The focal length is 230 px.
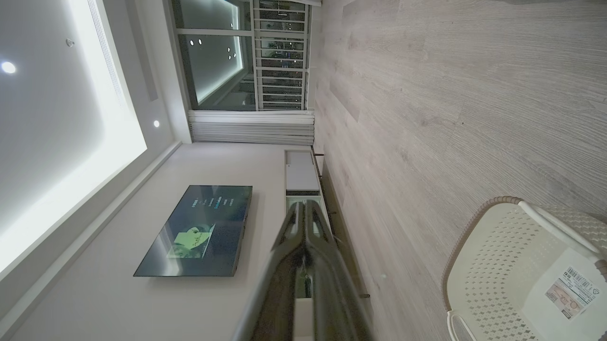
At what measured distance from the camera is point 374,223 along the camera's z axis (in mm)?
1362

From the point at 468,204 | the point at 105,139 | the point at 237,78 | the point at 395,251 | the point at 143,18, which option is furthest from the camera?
the point at 237,78

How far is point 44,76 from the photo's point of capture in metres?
2.307

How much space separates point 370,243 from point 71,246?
2.547 m

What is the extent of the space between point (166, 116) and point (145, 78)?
65.0cm

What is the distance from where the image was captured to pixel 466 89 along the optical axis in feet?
2.145

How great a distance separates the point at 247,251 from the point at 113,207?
5.542 ft

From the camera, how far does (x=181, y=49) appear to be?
13.281ft

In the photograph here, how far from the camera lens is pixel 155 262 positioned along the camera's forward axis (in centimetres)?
178.3

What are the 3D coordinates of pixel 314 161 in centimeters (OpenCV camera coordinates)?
(13.9, -10.7, 274.5)

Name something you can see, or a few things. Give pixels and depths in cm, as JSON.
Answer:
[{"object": "low cabinet", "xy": [301, 171], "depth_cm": 251.8}, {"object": "wall television", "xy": [199, 232], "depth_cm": 206.3}, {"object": "basket", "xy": [526, 270], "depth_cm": 46.5}]

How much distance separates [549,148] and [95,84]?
162.28 inches

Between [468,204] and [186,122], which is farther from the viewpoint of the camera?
[186,122]

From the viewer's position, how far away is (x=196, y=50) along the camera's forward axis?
4.078m

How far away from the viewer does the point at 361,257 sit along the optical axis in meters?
1.600

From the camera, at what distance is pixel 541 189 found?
1.491ft

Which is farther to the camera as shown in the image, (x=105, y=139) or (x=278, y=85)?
(x=278, y=85)

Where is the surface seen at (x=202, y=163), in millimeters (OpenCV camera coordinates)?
(-1422, -98, 3345)
